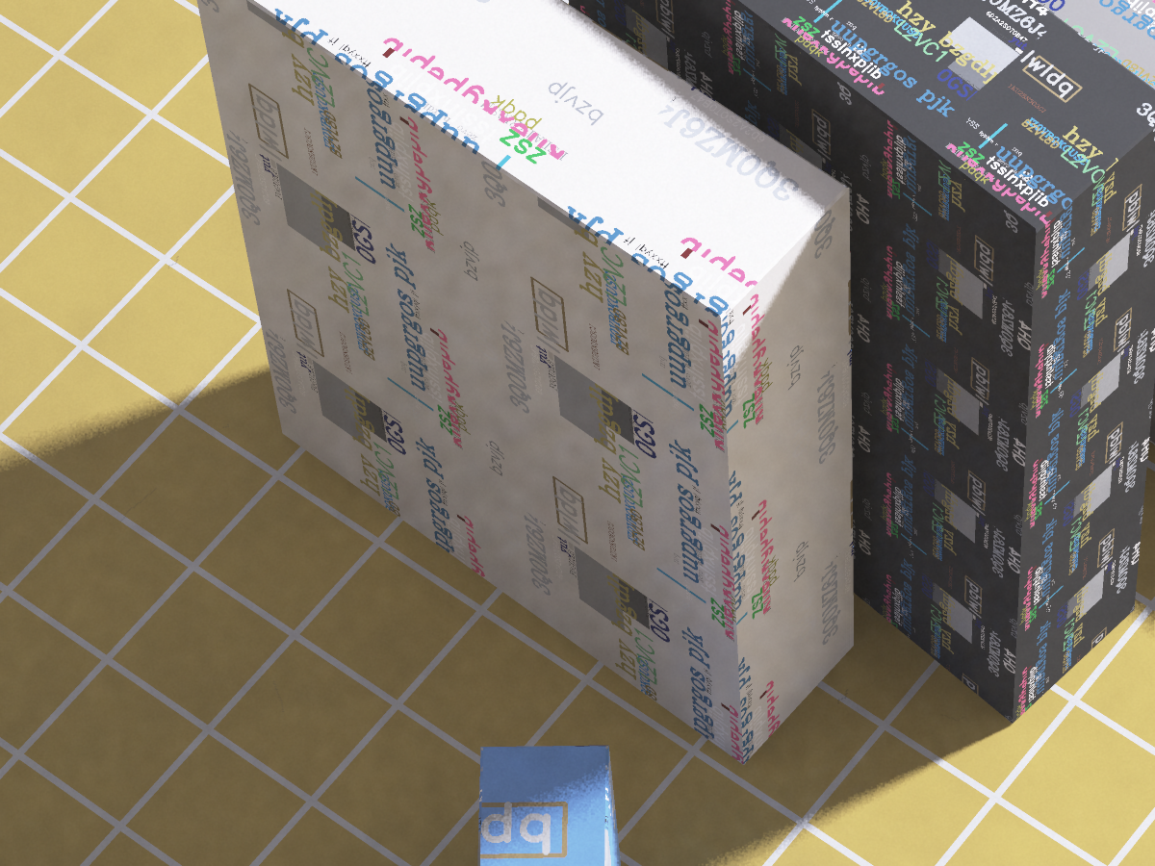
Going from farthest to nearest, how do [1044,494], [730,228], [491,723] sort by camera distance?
[491,723], [1044,494], [730,228]

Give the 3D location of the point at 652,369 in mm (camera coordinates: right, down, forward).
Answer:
(21, -18, 1369)

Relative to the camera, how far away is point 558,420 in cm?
144.1

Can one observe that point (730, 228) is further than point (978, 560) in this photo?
No

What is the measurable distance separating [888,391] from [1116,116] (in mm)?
151

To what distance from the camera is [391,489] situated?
5.165 ft

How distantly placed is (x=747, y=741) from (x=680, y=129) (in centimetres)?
25.2

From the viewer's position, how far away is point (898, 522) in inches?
59.02

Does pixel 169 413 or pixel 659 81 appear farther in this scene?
pixel 169 413

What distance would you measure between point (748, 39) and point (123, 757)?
34.2 centimetres

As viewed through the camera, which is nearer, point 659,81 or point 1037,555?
point 659,81

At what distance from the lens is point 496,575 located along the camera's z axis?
1565mm

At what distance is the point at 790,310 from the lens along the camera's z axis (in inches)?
53.23

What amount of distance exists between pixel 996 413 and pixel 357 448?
259 millimetres

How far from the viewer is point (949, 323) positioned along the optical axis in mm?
1379

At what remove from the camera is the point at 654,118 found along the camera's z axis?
1351 millimetres

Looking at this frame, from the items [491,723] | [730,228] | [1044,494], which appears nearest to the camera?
[730,228]

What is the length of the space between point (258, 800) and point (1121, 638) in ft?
0.911

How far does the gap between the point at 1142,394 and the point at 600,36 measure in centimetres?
20.2

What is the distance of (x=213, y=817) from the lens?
1.534 m

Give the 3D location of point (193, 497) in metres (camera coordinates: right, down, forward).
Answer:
(-0.125, 0.021, 1.596)

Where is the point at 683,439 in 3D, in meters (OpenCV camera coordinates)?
(0.030, 0.002, 1.388)

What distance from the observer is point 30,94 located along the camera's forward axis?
1.686 m
